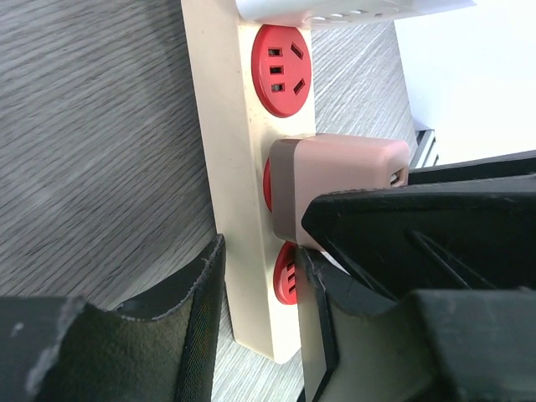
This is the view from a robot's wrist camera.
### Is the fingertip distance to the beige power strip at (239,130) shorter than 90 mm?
Yes.

